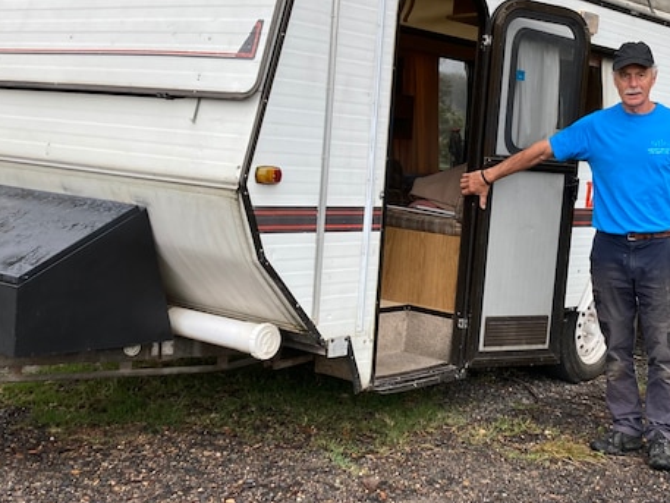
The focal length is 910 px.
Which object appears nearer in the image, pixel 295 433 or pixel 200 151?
pixel 200 151

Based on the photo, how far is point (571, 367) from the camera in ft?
18.0

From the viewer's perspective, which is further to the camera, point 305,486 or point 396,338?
point 396,338

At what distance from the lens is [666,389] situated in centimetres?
419

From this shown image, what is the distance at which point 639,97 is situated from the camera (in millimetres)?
4060

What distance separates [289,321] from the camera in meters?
3.78

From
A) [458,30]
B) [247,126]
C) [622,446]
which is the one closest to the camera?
[247,126]

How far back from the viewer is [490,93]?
14.5 ft

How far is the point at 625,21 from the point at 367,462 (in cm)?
296

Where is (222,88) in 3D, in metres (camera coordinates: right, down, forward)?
(-0.42, -0.61, 3.45)

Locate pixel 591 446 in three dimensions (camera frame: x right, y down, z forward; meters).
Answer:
(1.27, 0.97, 4.44)

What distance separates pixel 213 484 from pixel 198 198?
4.16ft

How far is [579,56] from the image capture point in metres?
4.84

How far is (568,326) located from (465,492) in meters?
1.79

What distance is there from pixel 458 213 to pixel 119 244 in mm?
1888

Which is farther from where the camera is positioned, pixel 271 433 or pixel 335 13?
pixel 271 433

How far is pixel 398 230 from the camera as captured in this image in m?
5.20

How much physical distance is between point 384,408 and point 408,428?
0.26 m

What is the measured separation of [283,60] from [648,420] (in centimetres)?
241

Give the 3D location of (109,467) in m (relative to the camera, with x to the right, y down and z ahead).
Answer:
(-0.97, 0.93, 4.13)

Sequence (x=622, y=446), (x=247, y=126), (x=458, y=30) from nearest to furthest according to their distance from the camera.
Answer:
(x=247, y=126) < (x=622, y=446) < (x=458, y=30)

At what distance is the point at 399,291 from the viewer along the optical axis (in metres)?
5.11

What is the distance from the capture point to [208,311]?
3967mm
